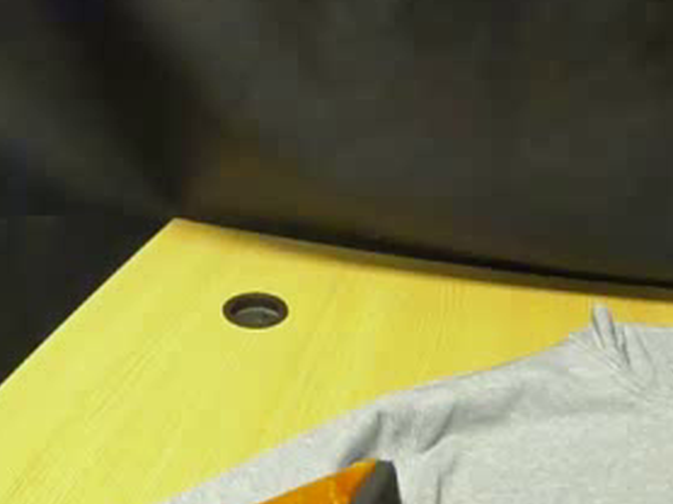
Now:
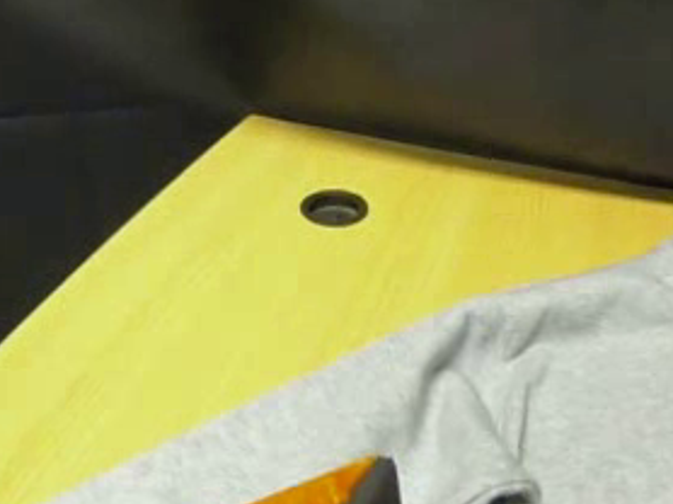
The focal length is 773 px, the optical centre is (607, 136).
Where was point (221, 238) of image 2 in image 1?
[151, 339]
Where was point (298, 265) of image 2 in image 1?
[224, 364]
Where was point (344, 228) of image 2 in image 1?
[266, 329]
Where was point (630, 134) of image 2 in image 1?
[536, 226]
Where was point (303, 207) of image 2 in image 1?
[226, 309]
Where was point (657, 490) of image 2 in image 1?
out of view
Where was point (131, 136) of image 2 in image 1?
[63, 238]
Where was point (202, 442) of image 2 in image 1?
out of view
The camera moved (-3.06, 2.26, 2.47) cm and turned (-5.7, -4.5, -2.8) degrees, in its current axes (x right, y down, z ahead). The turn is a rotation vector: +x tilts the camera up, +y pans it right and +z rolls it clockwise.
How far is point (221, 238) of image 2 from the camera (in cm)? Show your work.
In image 1: (151, 339)
Lens distortion: too large to triangulate
Estimated depth ~ 49.0 cm
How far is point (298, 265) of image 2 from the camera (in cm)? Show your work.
In image 1: (224, 364)
Lens distortion: too large to triangulate
Estimated depth ~ 48.2 cm
